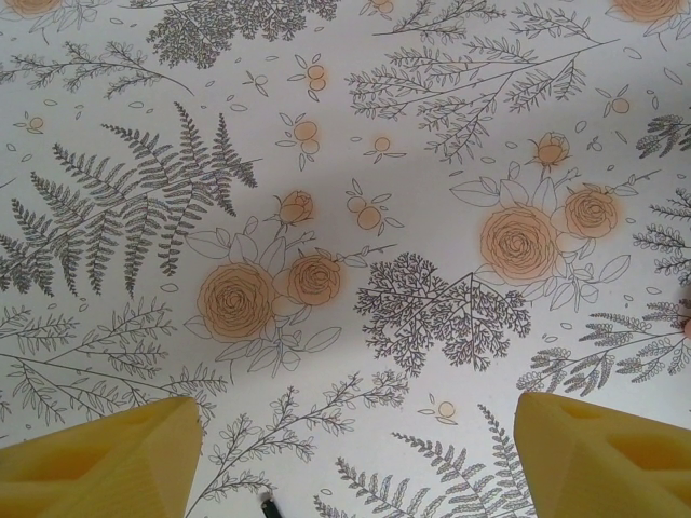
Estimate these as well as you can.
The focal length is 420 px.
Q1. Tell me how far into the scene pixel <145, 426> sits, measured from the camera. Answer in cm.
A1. 7.6 cm.

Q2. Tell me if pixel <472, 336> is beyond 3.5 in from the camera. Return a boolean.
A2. True

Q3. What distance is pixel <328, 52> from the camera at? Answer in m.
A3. 0.243 m.

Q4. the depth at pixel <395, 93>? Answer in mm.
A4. 236 mm.

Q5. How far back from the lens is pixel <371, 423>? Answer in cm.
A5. 20.1 cm.

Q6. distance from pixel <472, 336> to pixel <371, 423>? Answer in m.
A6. 0.065 m.

